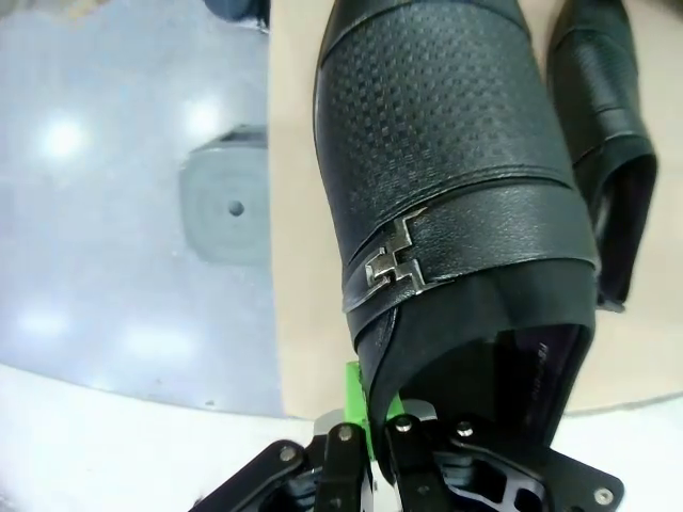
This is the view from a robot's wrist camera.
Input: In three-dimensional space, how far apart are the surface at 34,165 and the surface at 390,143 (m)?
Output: Looks like 1.607 metres.
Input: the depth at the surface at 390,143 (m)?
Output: It's roughly 0.106 metres from the lens.
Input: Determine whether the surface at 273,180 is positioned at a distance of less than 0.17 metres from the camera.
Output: No.
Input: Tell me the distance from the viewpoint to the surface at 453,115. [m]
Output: Around 0.099 metres.
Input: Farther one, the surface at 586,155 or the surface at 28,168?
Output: The surface at 28,168 is the more distant one.
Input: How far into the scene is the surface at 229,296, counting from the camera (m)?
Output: 1.252 metres from the camera.
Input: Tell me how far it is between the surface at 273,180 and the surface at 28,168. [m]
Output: Looks like 1.467 metres.
